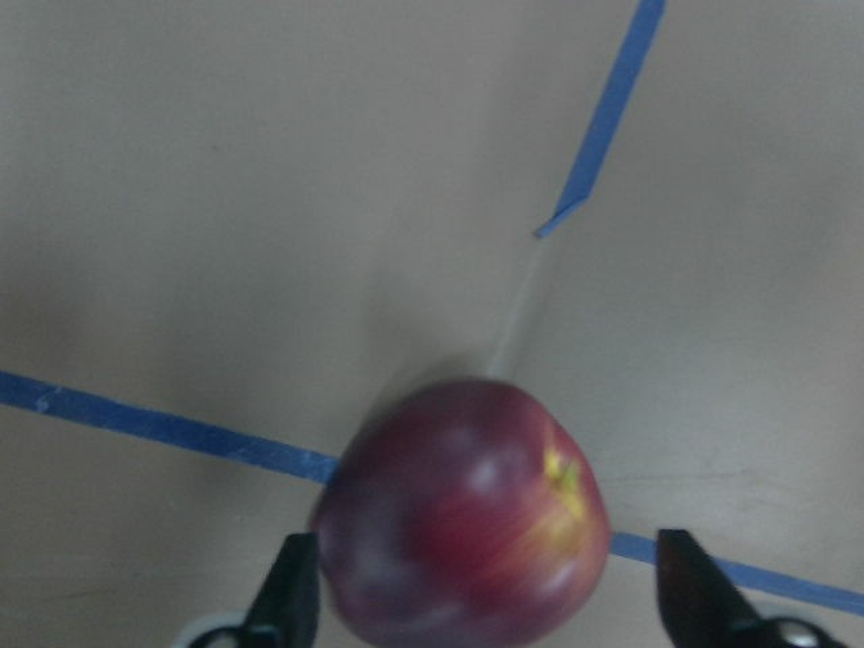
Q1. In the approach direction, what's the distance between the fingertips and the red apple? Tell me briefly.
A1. Around 3.3 cm to go.

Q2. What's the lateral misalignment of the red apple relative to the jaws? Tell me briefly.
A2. Best guess: 0.5 cm to the left.

